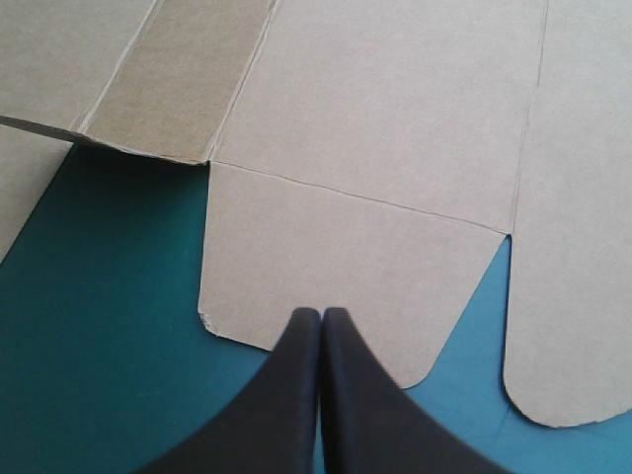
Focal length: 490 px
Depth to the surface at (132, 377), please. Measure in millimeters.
about 254 millimeters
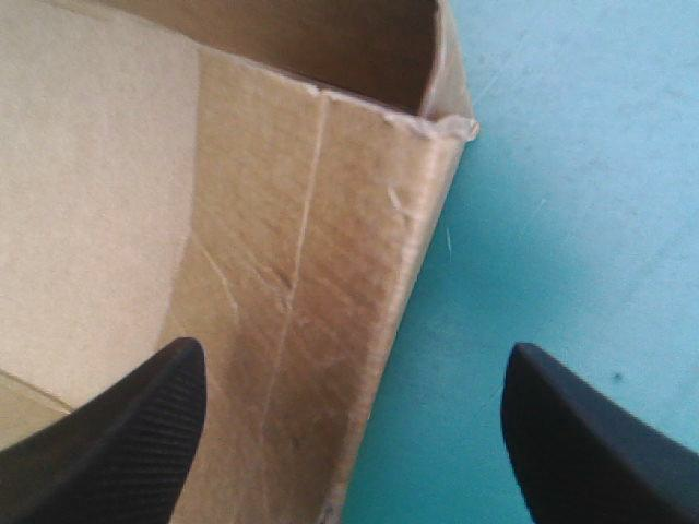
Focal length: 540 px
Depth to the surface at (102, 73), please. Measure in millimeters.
about 228 millimeters
